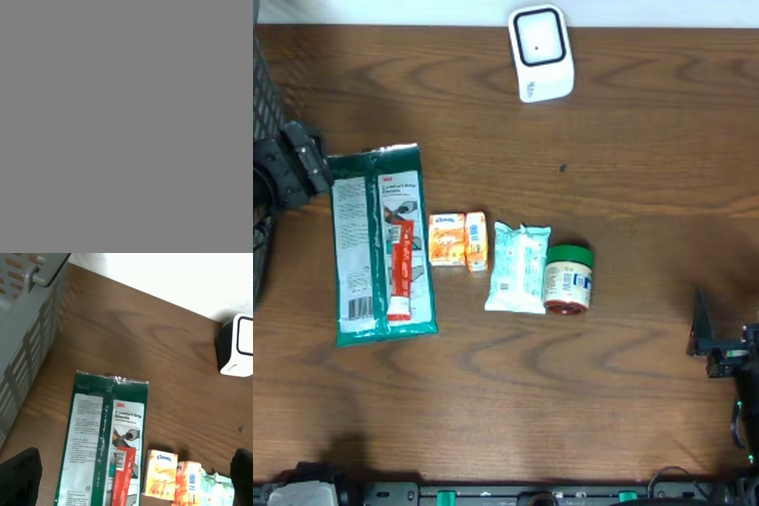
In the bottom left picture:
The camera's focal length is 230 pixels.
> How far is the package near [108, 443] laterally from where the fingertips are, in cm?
Estimate: 4.4cm to the left.
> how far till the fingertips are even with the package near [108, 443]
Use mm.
Around 233mm forward.
